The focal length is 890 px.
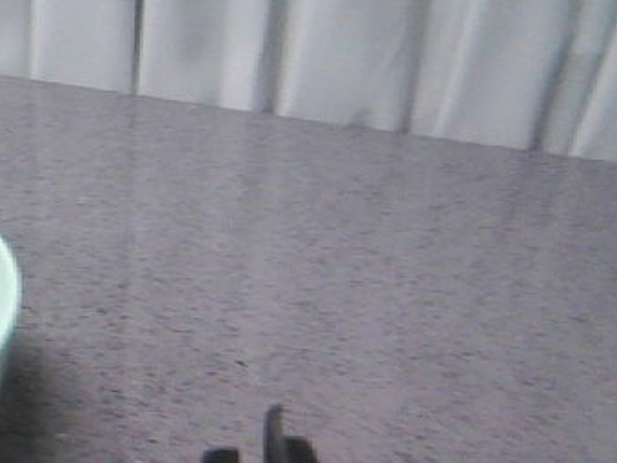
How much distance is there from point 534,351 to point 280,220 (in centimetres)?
19.3

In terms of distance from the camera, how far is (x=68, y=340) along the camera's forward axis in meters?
0.469

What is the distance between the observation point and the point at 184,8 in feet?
2.450

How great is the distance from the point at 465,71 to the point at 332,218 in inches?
8.34

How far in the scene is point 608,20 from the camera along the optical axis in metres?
0.766

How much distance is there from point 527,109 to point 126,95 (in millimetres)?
347

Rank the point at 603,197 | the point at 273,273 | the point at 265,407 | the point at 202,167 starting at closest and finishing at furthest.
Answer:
the point at 265,407 < the point at 273,273 < the point at 202,167 < the point at 603,197

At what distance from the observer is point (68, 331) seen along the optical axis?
0.477 metres

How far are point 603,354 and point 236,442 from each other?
246 mm

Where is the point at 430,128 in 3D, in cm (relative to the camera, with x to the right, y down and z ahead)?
(10.8, -9.1, 80.8)

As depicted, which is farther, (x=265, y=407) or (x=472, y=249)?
(x=472, y=249)

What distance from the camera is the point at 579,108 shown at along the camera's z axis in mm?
805

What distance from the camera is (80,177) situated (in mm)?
632

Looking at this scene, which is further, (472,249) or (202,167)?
(202,167)

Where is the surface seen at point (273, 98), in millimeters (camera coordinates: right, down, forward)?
(-32, -118, 801)

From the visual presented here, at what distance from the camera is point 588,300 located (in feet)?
1.981

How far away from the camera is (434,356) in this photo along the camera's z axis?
0.518m

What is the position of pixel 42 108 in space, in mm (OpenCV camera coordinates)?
(-216, -101, 720)

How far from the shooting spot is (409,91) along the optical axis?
2.586ft

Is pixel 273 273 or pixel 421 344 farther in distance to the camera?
pixel 273 273

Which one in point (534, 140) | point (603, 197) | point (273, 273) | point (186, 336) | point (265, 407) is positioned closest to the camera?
point (265, 407)

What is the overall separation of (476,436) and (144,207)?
0.275 m

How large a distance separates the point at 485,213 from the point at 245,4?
262mm
